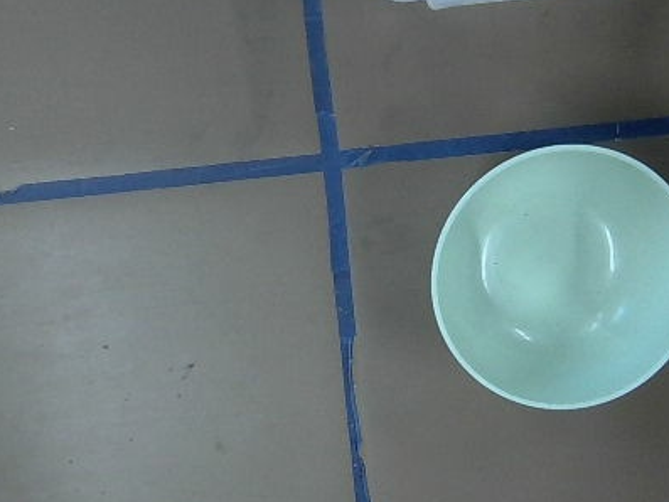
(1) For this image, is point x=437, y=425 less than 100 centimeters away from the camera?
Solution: yes
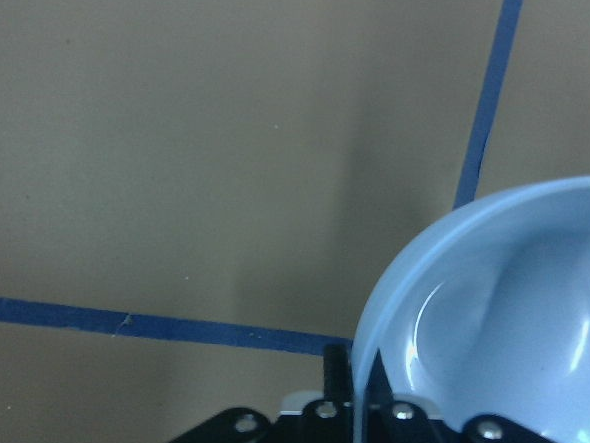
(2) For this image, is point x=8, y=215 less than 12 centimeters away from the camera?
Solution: no
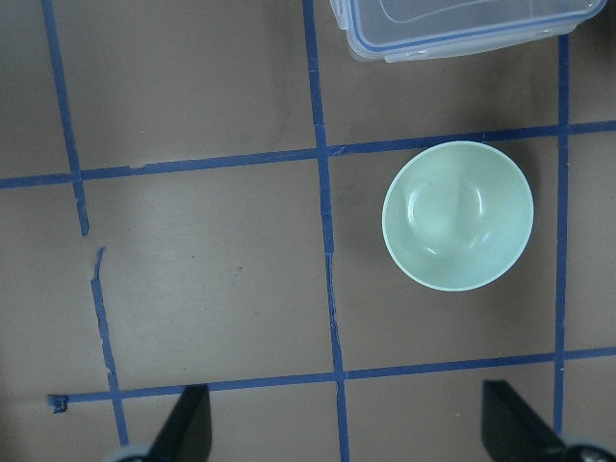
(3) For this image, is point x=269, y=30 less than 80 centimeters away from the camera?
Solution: yes
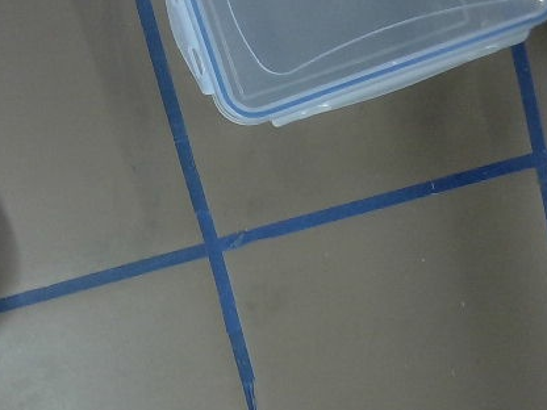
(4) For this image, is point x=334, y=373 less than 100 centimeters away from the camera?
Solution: yes
